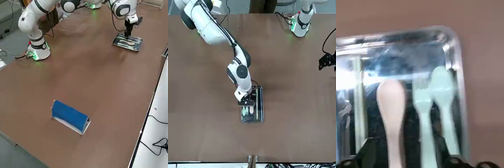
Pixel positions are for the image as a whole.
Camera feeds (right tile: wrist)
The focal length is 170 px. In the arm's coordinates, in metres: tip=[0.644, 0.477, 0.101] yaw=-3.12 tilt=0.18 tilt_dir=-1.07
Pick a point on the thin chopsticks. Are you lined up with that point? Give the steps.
Thin chopsticks: pixel (357, 105)
Where the gripper would land: (414, 124)
Gap right in the picture ~ -0.084 m
Gap up in the picture ~ 0.028 m
Picture right, in the arm's axes = (cos(yaw), sin(yaw)) = (cos(-3.12), sin(-3.12)) = (-1.000, -0.022)
Picture up, in the arm's axes = (-sin(yaw), cos(yaw)) = (0.022, -1.000)
Move = gap right * picture right + gap up * picture up = -0.084 * (-1.000, -0.022) + 0.028 * (0.022, -1.000) = (0.085, -0.026) m
New position = tip + move = (0.644, 0.477) + (0.085, -0.026) = (0.729, 0.451) m
Length of the move = sqrt(0.085**2 + (-0.026)**2) = 0.089 m
Lined up (within 0.02 m)? 0.089 >= 0.02, so no
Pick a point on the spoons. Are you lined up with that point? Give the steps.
Spoons: pixel (392, 109)
Where the gripper would land: (414, 124)
Gap right in the picture ~ -0.031 m
Gap up in the picture ~ 0.023 m
Picture right, in the arm's axes = (cos(yaw), sin(yaw)) = (cos(-3.12), sin(-3.12)) = (-1.000, -0.022)
Picture up, in the arm's axes = (-sin(yaw), cos(yaw)) = (0.022, -1.000)
Move = gap right * picture right + gap up * picture up = -0.031 * (-1.000, -0.022) + 0.023 * (0.022, -1.000) = (0.032, -0.022) m
New position = tip + move = (0.644, 0.477) + (0.032, -0.022) = (0.676, 0.455) m
Length of the move = sqrt(0.032**2 + (-0.022)**2) = 0.039 m
Lined up (within 0.02 m)? 0.039 >= 0.02, so no
